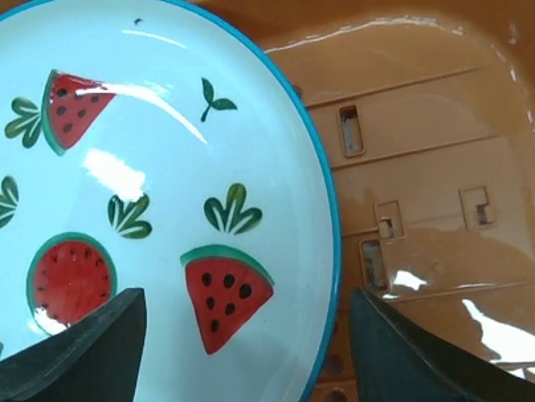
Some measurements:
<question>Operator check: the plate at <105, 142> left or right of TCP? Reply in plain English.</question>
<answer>In the photo, the plate at <105, 142> is found to the left of the gripper.</answer>
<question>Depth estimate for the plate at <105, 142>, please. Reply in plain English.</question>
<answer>In camera coordinates, the plate at <105, 142> has a depth of 0.201 meters.</answer>
